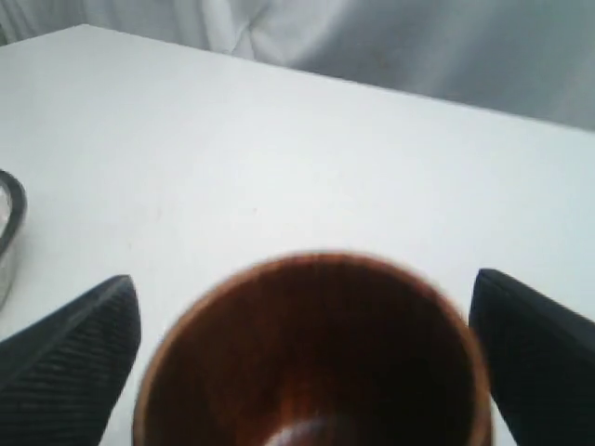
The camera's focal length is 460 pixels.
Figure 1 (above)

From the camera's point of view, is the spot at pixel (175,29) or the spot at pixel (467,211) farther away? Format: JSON {"estimate": "spot at pixel (175,29)"}
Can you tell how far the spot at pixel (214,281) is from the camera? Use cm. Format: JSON {"estimate_cm": 21.6}
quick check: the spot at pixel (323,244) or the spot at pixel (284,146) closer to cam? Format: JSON {"estimate": "spot at pixel (323,244)"}
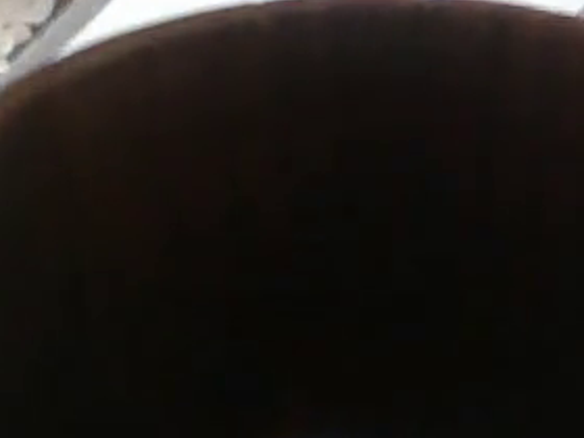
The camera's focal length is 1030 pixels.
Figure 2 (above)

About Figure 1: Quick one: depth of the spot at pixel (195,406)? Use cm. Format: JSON {"estimate_cm": 10.2}
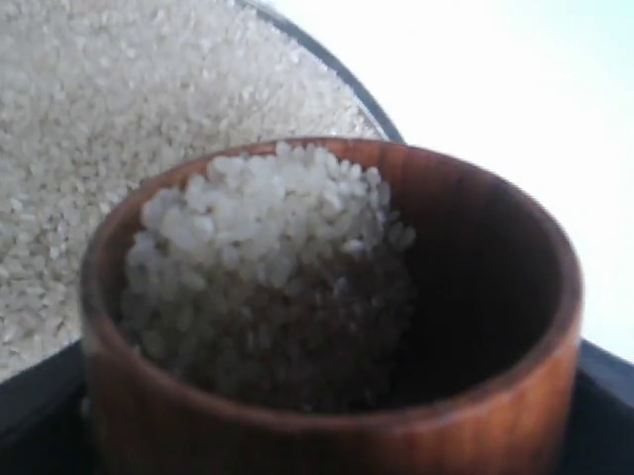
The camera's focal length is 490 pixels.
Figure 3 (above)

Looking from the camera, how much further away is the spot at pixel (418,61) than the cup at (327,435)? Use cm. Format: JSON {"estimate_cm": 19.8}
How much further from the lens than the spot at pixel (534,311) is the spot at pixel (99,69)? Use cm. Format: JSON {"estimate_cm": 7.0}
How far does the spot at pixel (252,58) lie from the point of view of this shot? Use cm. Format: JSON {"estimate_cm": 18.0}
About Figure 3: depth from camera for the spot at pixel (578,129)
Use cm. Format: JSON {"estimate_cm": 29.3}
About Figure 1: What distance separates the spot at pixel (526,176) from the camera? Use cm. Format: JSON {"estimate_cm": 25.9}
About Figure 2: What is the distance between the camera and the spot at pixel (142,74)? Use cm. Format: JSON {"estimate_cm": 9.7}
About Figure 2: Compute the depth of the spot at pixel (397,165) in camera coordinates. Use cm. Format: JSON {"estimate_cm": 10.9}
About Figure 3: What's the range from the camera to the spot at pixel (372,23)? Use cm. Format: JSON {"estimate_cm": 24.4}
